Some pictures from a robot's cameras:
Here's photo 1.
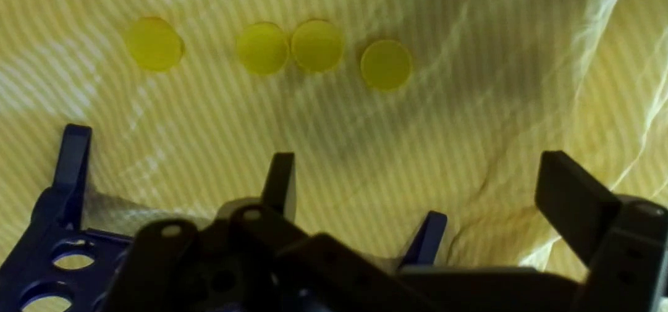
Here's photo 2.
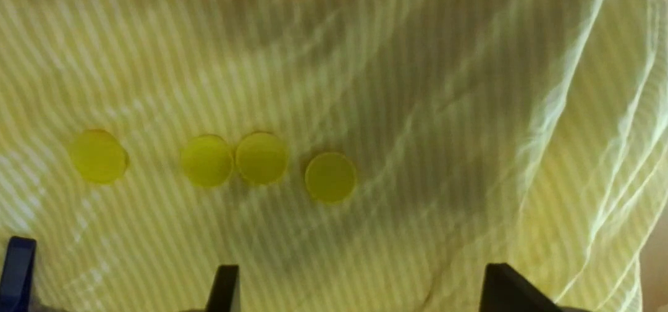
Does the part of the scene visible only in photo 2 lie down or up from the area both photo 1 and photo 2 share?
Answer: up
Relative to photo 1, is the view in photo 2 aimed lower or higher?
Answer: higher
